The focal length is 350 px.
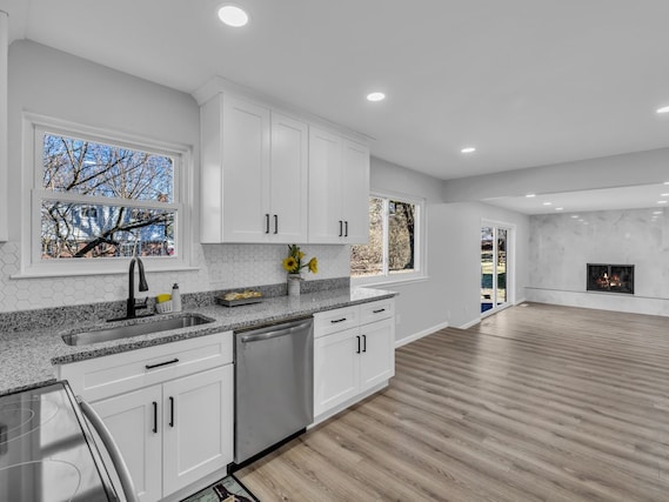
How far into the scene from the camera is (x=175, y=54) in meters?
2.01

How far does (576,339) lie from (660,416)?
9.07ft

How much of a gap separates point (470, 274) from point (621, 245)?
4.58 m

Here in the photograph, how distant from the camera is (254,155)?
2.51 meters

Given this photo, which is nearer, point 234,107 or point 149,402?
point 149,402

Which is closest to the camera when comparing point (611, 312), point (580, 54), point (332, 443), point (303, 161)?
point (580, 54)

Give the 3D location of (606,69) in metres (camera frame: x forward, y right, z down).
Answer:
(2.17, 1.68, -1.12)

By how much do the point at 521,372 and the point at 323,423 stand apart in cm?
246

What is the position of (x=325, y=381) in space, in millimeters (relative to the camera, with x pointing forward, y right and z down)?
(2609, -74, 986)

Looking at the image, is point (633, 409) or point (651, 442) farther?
point (633, 409)

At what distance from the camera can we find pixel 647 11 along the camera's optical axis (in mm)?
1635

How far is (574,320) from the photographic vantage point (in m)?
6.90

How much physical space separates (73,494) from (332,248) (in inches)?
120

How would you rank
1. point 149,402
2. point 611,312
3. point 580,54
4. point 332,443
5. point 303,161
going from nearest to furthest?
point 149,402 → point 580,54 → point 332,443 → point 303,161 → point 611,312

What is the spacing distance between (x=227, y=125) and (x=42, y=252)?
4.43 ft

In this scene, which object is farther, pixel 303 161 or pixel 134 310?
pixel 303 161

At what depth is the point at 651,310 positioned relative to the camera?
7674 millimetres

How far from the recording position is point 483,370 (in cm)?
385

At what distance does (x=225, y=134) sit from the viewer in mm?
2347

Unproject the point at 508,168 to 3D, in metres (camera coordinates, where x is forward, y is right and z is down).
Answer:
(4.70, 2.34, -1.11)

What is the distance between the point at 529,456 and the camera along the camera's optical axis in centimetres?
228

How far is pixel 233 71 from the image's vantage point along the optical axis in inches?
86.5

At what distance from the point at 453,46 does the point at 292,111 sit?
50.7 inches
